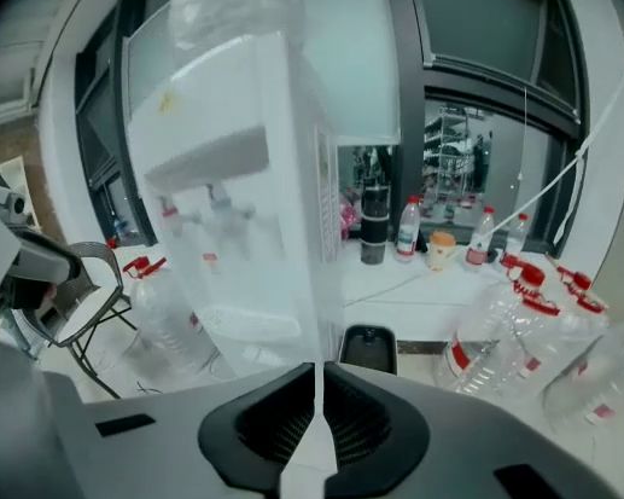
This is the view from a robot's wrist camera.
[request] what is distance of the spot at x=241, y=235 to the camera
Use mm.
[reply] 273 millimeters
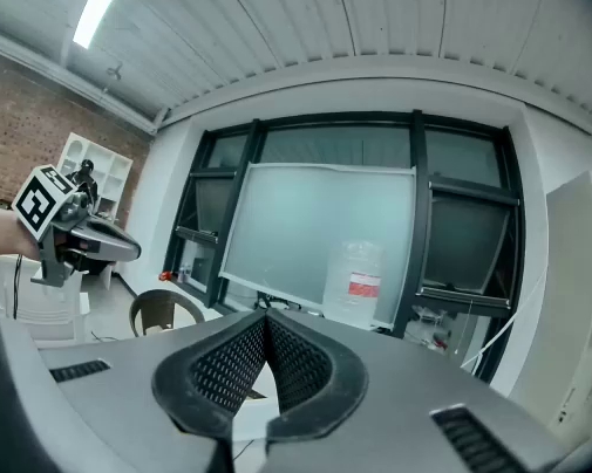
[request] what is distance of the spot at x=348, y=84 to the camera
Use mm.
[reply] 1165 millimeters
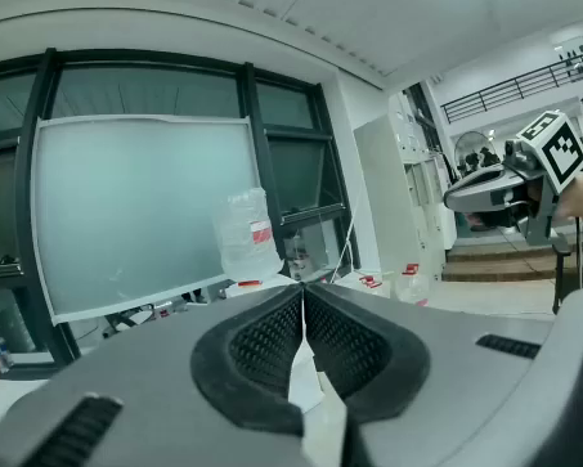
[request] what is distance of the spot at x=152, y=34 to the camera
Use mm.
[reply] 737 millimeters
